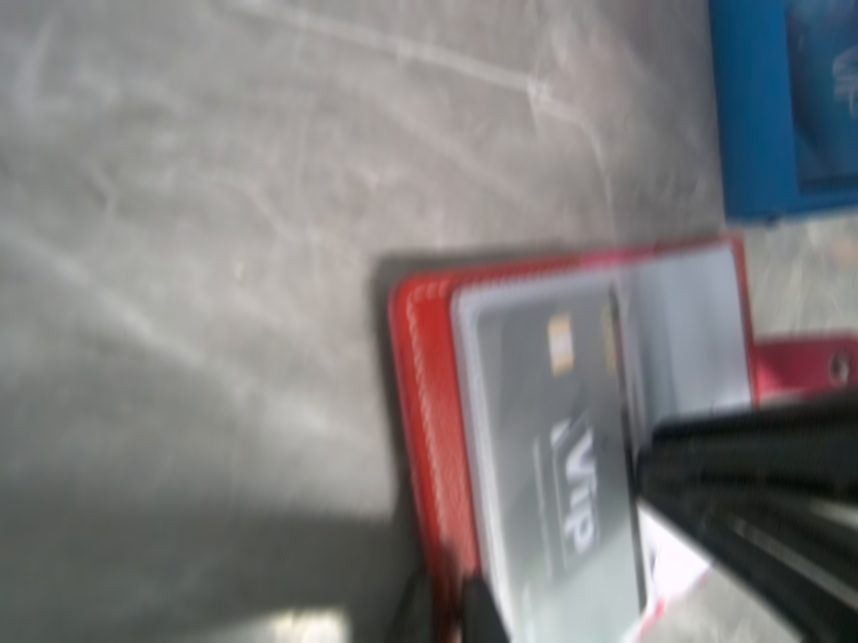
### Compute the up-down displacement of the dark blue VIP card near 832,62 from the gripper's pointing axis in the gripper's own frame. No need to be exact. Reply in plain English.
Measured in the wrist cam image, the dark blue VIP card near 832,62's vertical distance from the end effector's aim line is 9cm up.

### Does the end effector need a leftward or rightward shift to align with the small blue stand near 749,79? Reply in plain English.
In the photo, the small blue stand near 749,79 is found to the right of the gripper.

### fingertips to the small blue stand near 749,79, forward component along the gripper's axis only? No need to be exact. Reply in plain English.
The gripper's remaining advance to be level with the small blue stand near 749,79 is 14cm.

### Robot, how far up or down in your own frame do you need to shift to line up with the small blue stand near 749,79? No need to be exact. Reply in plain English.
The up/down offset of the small blue stand near 749,79 from the tool axis, in the tool frame, is 8cm up.

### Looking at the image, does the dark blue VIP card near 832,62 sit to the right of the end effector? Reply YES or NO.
YES.

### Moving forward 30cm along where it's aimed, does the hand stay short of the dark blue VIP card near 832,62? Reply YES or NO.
NO.

